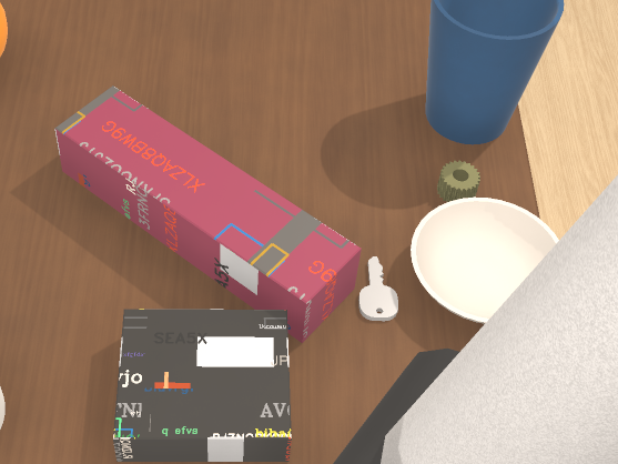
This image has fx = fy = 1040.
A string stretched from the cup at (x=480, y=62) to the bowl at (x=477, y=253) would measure 114 mm.
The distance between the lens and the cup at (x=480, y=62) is 624 mm.
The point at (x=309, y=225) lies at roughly 588 mm from the camera.
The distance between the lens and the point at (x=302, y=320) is 571 mm.
